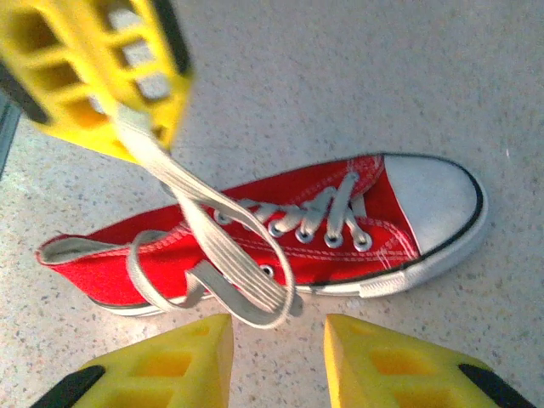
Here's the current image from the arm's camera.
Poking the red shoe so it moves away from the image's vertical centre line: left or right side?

left

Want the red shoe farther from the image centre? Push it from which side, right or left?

left

